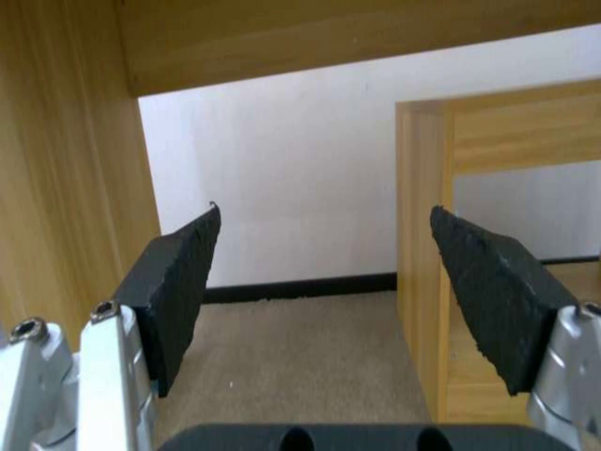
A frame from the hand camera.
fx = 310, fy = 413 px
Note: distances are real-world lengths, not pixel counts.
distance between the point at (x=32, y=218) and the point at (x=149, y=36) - 38.4cm.
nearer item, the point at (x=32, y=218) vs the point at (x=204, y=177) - The point at (x=32, y=218).
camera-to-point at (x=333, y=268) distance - 101.5cm.
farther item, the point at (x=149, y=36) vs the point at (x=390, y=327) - The point at (x=390, y=327).
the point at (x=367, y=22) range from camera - 62.4cm.
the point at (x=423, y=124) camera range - 56.2cm.
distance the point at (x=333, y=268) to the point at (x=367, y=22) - 57.9cm.
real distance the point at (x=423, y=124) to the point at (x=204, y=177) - 70.4cm.
